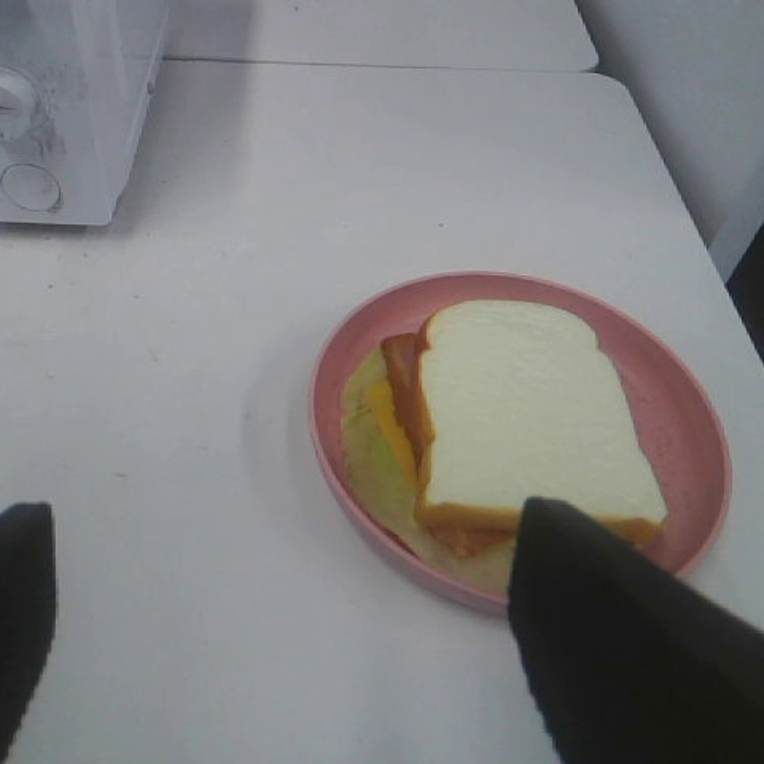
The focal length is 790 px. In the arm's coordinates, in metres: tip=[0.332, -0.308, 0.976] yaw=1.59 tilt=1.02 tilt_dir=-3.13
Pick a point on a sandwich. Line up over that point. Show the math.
Sandwich: at (526, 422)
Spot straight below the gripper: below the picture
Error right in the picture ≈ 0.124 m
Error up in the picture ≈ 0.155 m
Picture right, in the arm's axes = (cos(yaw), sin(yaw)) = (cos(1.59), sin(1.59)) = (-0.019, 1.000)
Picture up, in the arm's axes = (-sin(yaw), cos(yaw)) = (-1.000, -0.019)
Move = error right · picture right + error up · picture up = 0.124 · (-0.019, 1.000) + 0.155 · (-1.000, -0.019) = (-0.157, 0.121) m
Target = tip + move = (0.332, -0.308) + (-0.157, 0.121) = (0.175, -0.187) m
Distance to move = √((-0.157)² + 0.121²) = 0.198 m
Already lined up (within 0.02 m)? 0.198 ≥ 0.02, so no
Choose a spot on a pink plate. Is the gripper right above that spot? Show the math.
Pink plate: at (693, 422)
Spot straight below the gripper: below the picture
Error right in the picture ≈ 0.221 m
Error up in the picture ≈ 0.172 m
Picture right, in the arm's axes = (cos(yaw), sin(yaw)) = (cos(1.59), sin(1.59)) = (-0.019, 1.000)
Picture up, in the arm's axes = (-sin(yaw), cos(yaw)) = (-1.000, -0.019)
Move = error right · picture right + error up · picture up = 0.221 · (-0.019, 1.000) + 0.172 · (-1.000, -0.019) = (-0.176, 0.218) m
Target = tip + move = (0.332, -0.308) + (-0.176, 0.218) = (0.156, -0.090) m
Distance to move = √((-0.176)² + 0.218²) = 0.280 m
Lined up (within 0.02 m)? 0.280 ≥ 0.02, so no
